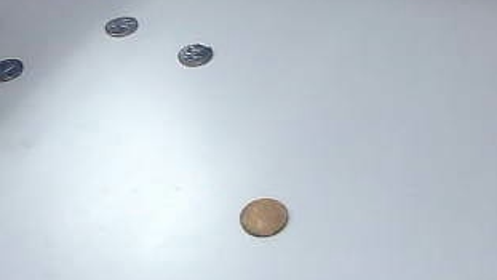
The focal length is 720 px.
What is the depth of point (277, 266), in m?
0.284
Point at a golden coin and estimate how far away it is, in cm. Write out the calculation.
Position in the image: (264, 218)
Endpoints: (240, 217), (288, 217)
Span in the image = 288 − 240 = 48 px
Physical span ≈ 2.0 cm
Distance = focal length × physical span / span in the image = 720 × 2.0 / 48 = 30.0 cm
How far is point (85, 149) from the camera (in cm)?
34.6
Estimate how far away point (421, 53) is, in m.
0.368
